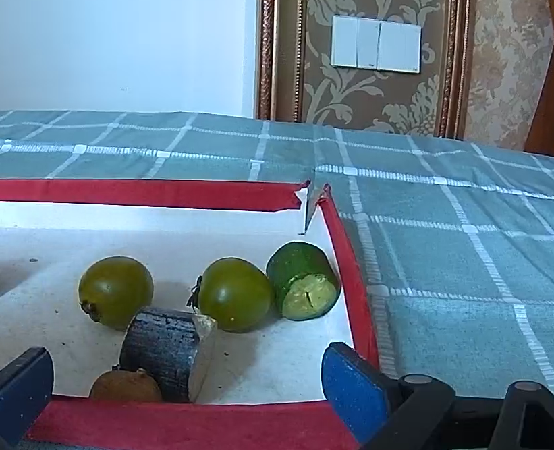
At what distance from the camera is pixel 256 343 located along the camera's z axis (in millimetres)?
233

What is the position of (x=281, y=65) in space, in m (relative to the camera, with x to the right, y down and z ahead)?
(0.012, -0.266, 0.816)

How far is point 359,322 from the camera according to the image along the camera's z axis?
209 mm

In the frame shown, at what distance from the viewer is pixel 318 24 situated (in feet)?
2.646

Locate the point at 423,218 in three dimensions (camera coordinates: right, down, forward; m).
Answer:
(0.118, -0.006, 0.392)

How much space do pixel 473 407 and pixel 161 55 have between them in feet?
2.848

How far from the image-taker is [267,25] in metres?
0.780

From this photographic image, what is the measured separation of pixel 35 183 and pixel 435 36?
79.1 centimetres

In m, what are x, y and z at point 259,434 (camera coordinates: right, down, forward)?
(-0.004, 0.071, 0.162)

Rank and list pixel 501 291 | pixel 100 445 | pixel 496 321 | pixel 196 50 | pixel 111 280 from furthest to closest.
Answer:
pixel 196 50
pixel 501 291
pixel 496 321
pixel 111 280
pixel 100 445

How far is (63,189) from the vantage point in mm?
313

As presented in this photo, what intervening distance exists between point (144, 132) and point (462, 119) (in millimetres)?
701

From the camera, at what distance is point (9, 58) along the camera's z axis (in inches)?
30.84

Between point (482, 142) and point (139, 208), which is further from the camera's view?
point (482, 142)

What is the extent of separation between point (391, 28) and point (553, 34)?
0.468 m

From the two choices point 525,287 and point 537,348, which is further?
point 525,287

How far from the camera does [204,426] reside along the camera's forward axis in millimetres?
157

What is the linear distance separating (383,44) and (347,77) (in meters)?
0.091

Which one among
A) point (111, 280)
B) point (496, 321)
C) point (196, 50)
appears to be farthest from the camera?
point (196, 50)

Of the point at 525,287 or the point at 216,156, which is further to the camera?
the point at 216,156

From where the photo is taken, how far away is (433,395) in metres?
0.088

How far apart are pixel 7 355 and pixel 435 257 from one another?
26.9 cm

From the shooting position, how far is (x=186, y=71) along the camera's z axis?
0.872 meters
